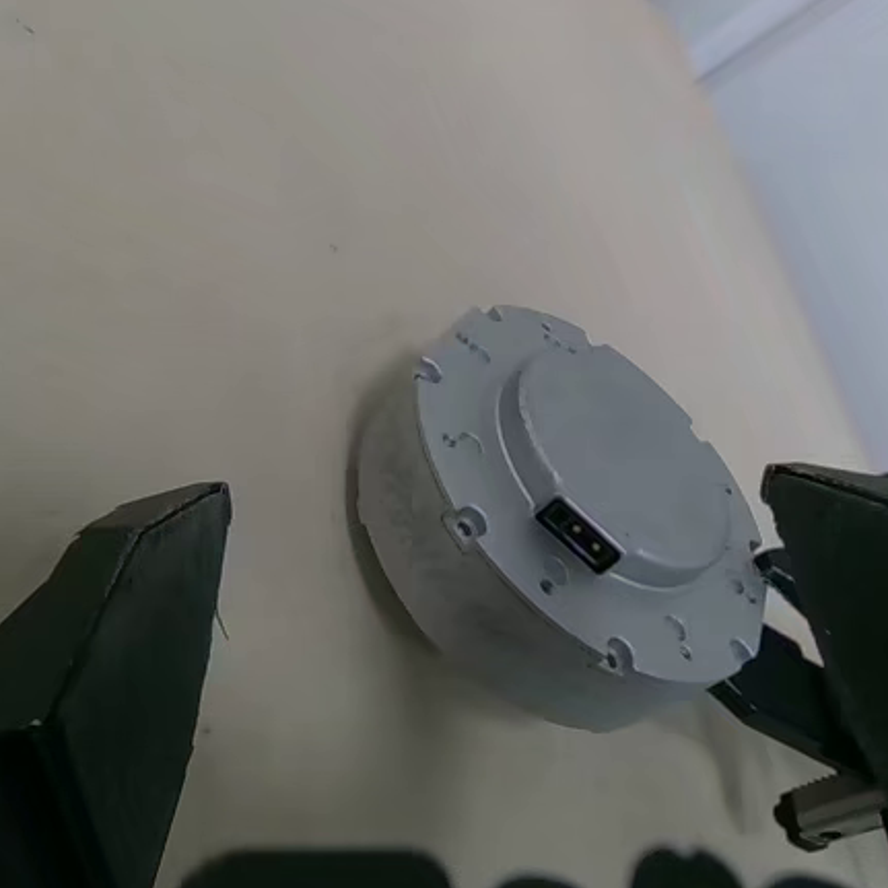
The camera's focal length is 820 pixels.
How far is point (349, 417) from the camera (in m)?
0.172
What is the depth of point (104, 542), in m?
0.076
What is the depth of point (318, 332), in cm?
17.4
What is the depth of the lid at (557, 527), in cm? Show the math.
True size ≈ 7.8 cm
Endpoints: (419, 357), (692, 693)
Apparent size = √((692 - 419)² + (693 - 357)²) = 433 px
Depth = focal length · true size / apparent size = 820 · 7.8 / 433 = 14.8 cm
